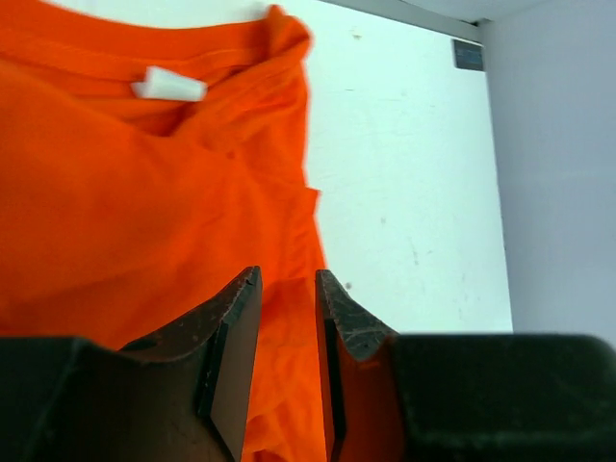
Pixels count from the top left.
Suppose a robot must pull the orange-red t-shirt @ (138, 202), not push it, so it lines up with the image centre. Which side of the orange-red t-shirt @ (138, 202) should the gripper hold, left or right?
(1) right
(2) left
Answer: (1)
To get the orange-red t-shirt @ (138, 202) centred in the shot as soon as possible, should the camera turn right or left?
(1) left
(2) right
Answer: (1)
